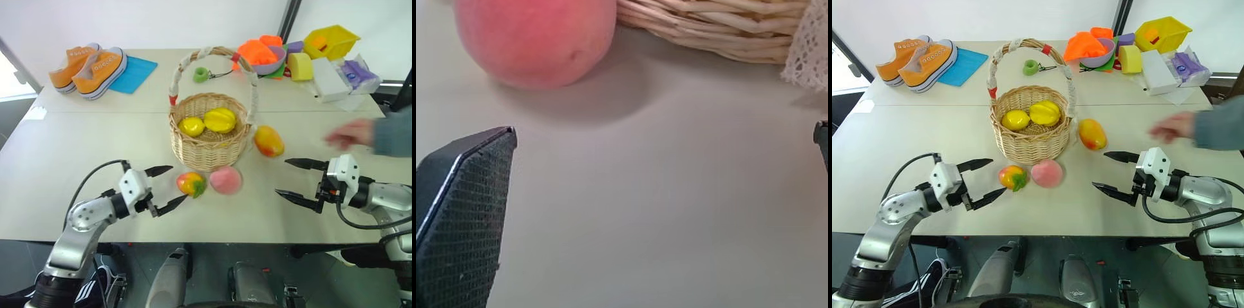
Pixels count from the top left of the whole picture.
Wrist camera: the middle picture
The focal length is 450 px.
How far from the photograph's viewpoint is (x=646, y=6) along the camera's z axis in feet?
0.685

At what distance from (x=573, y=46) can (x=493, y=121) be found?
0.175 feet

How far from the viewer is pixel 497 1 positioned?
163mm

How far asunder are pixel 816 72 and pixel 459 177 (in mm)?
181

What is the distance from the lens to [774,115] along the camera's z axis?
220 mm

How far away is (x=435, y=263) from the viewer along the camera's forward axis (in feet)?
0.206

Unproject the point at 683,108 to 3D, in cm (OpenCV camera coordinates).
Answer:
(3.0, -2.3, 21.7)

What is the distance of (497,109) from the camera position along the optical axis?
204 mm

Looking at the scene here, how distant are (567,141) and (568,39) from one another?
0.046 meters

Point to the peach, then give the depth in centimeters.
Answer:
(537, 0), 16.6 centimeters

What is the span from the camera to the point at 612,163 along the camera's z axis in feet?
0.631

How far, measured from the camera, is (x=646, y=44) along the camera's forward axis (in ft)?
0.785

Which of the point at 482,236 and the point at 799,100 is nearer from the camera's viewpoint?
the point at 482,236

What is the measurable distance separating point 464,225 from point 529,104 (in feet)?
0.461

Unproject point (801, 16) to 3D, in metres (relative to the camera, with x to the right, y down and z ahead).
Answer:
(0.081, -0.062, 0.196)

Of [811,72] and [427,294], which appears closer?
[427,294]

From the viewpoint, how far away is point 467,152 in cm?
7.8
